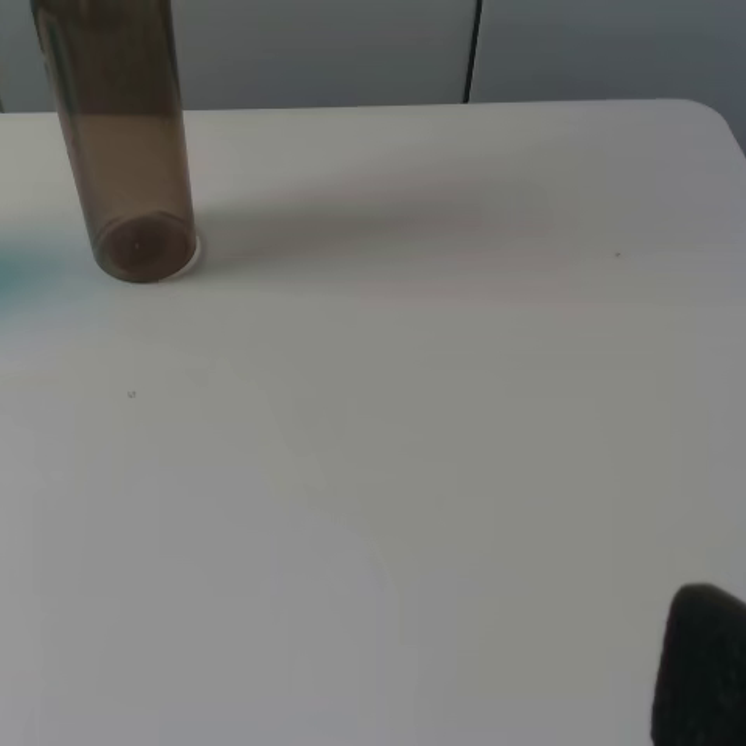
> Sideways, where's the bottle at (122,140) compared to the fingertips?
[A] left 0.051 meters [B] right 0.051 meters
[A] left 0.051 meters
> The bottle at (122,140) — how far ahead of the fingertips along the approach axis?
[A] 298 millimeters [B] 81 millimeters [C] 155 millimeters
[A] 298 millimeters
